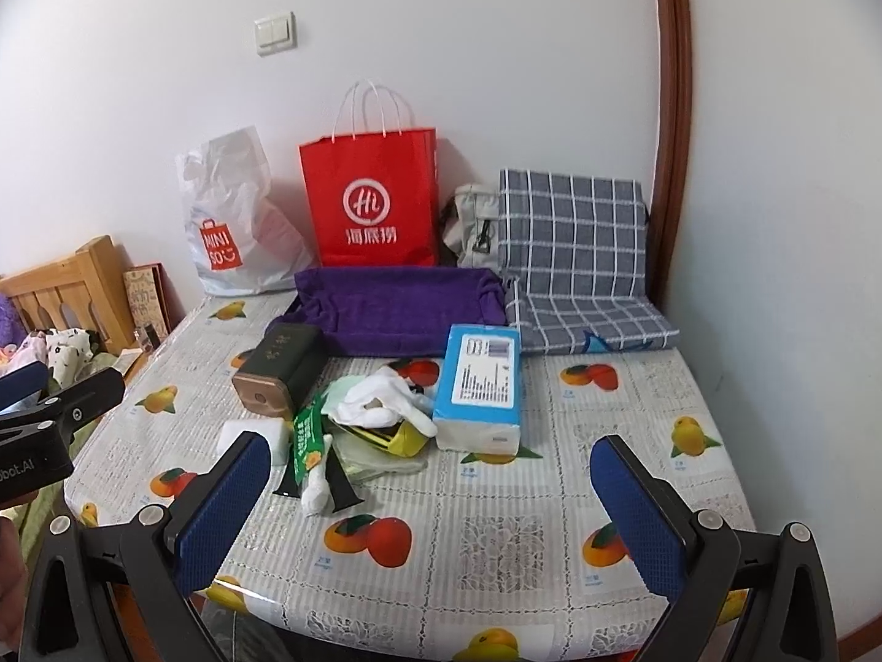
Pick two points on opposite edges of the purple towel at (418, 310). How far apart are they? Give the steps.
True span ≈ 35.0 cm
Endpoints: (285, 313), (503, 309)
Apparent span = √((503 - 285)² + (313 - 309)²) = 218 px
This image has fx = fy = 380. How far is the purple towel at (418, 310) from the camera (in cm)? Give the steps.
Depth = focal length · true span / apparent span = 380 · 35.0 / 218 = 61.0 cm
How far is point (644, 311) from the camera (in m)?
0.552
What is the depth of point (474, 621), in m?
0.244
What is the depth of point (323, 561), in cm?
29.3
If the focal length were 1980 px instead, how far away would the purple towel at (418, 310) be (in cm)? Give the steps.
Depth = focal length · true span / apparent span = 1980 · 35.0 / 218 = 317.9 cm
